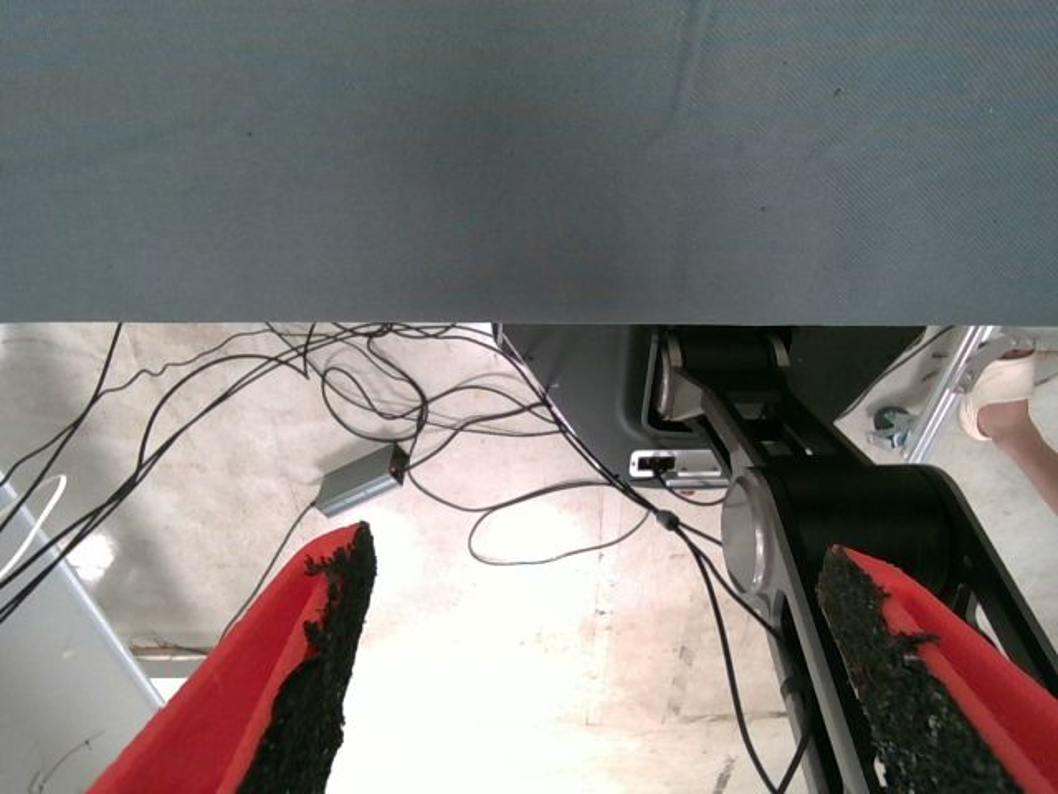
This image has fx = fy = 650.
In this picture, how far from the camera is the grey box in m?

1.39 meters

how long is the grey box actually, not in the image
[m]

0.23 meters

